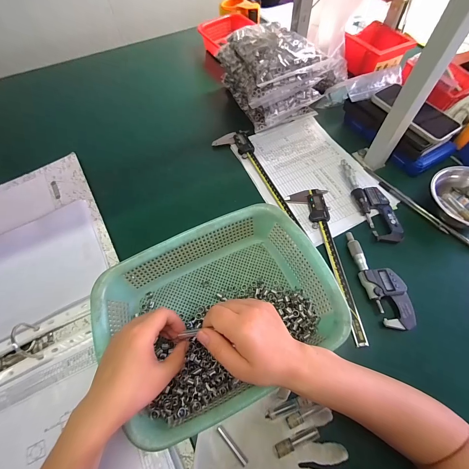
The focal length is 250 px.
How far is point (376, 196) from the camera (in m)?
0.46
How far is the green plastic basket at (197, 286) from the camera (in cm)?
34.7
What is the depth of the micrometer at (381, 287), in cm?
39.9
